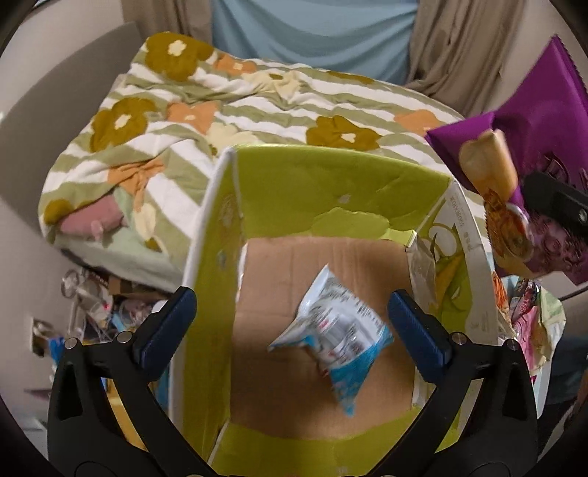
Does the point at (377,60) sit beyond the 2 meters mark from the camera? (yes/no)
No.
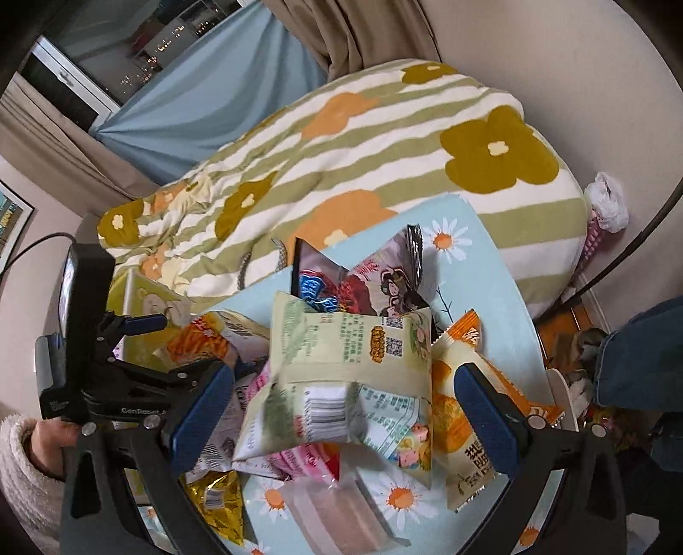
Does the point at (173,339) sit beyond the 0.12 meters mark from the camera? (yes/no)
Yes.
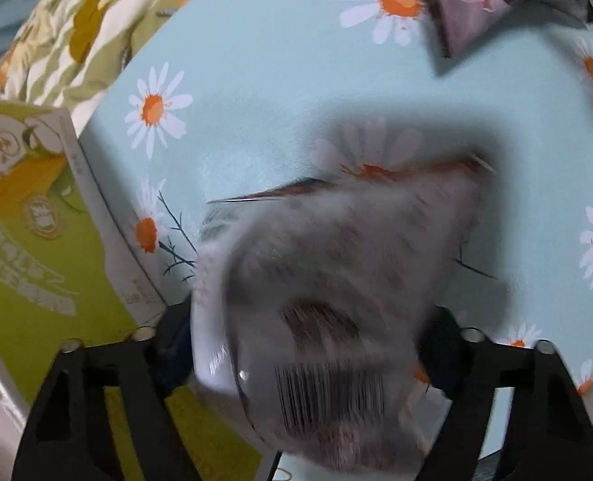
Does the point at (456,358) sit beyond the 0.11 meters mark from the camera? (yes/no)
No.
